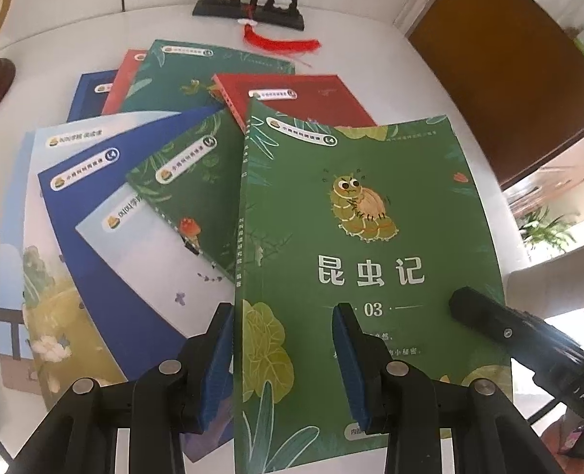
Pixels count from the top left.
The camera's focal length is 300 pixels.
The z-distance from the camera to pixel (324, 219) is 17 centimeters.
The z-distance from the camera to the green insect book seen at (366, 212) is 18 centimeters.
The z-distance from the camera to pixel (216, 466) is 16 centimeters.
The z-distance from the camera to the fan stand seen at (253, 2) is 31 centimeters.
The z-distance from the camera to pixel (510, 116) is 34 centimeters.
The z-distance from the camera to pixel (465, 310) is 14 centimeters.
